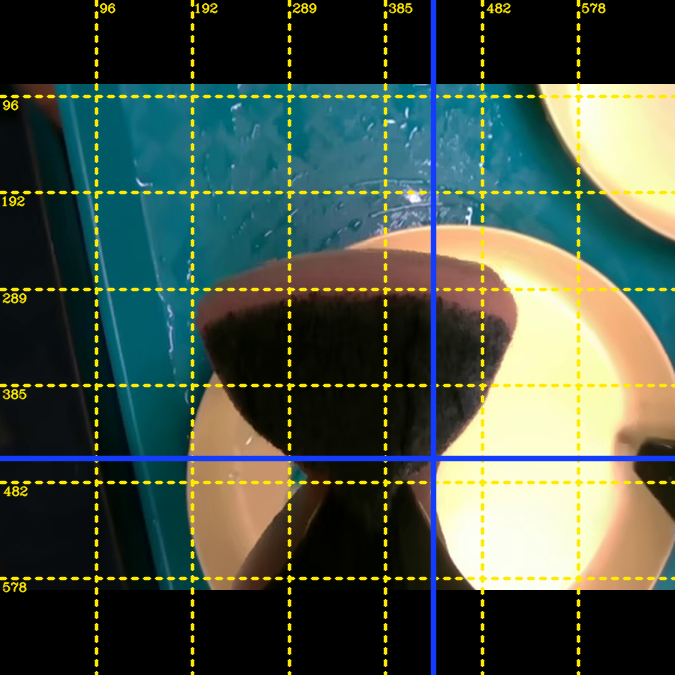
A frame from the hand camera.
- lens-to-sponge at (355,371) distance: 8 centimetres
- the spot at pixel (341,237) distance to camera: 17 centimetres
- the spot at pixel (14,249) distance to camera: 17 centimetres
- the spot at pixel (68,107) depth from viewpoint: 15 centimetres
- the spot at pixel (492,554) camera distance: 18 centimetres
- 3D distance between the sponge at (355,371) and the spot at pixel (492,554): 15 centimetres
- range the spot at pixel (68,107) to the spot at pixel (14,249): 5 centimetres
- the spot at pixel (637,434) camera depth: 18 centimetres
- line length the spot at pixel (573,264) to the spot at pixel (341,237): 9 centimetres
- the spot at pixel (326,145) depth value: 17 centimetres
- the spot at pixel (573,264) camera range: 16 centimetres
